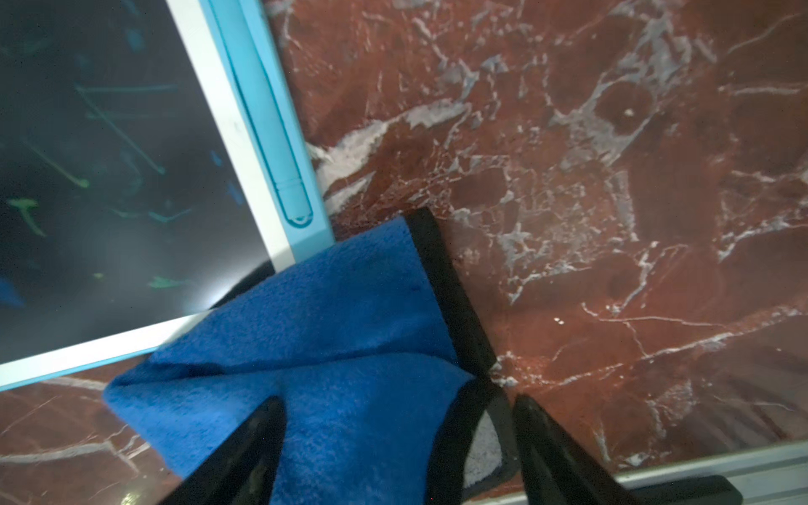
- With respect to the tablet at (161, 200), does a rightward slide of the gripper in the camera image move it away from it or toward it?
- away from it
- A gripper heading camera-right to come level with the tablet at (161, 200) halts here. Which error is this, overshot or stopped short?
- overshot
